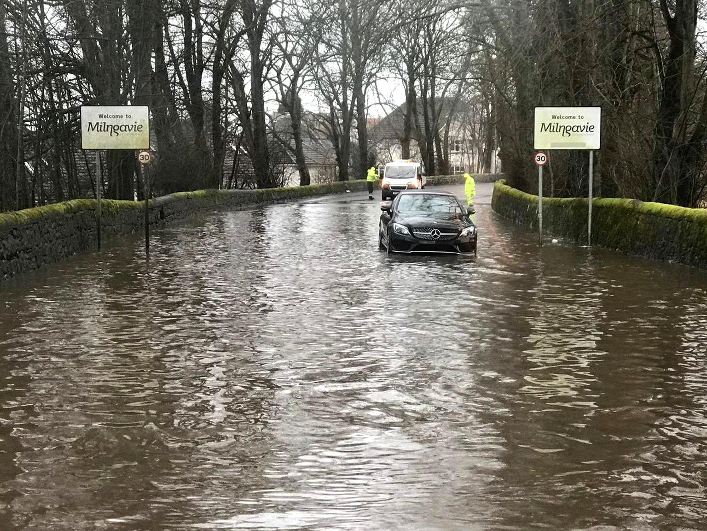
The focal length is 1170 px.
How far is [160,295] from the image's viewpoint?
16374 mm

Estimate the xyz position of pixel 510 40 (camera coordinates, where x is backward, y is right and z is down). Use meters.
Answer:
(-34.03, 4.58, -6.56)

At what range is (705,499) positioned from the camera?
20.6 ft

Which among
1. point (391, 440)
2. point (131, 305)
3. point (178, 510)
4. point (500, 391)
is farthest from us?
point (131, 305)

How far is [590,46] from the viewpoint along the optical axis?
1107 inches

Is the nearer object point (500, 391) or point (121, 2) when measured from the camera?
point (500, 391)

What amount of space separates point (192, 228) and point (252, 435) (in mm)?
26236

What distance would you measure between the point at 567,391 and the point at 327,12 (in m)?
41.3

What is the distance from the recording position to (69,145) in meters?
29.1

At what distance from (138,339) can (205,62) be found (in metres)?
38.2

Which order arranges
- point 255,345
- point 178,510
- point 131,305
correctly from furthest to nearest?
point 131,305
point 255,345
point 178,510

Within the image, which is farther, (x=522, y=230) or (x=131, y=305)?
(x=522, y=230)

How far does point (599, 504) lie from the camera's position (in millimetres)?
6192

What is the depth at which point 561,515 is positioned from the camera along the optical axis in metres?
6.00

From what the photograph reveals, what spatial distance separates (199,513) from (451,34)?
39.6 meters

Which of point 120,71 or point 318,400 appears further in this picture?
point 120,71

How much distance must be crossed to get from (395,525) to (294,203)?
49.0 metres

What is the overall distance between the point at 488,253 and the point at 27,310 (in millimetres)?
11442

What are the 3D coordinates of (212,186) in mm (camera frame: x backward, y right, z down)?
(-49370, -5960, -3346)

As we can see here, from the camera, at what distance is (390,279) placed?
18.4 meters

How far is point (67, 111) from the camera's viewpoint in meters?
28.1

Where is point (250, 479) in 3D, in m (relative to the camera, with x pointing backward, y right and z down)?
(-6.71, -0.60, 1.23)

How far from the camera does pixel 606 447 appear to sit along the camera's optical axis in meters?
7.44
